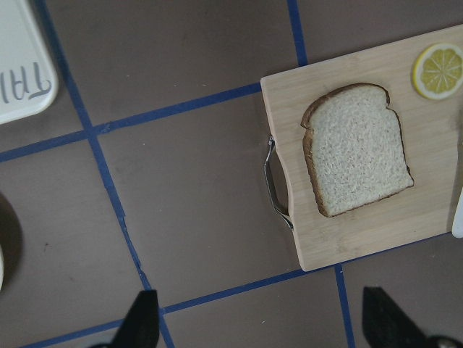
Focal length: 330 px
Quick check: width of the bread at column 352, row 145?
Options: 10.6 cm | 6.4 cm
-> 10.6 cm
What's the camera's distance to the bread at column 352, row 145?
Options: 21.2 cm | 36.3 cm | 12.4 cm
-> 36.3 cm
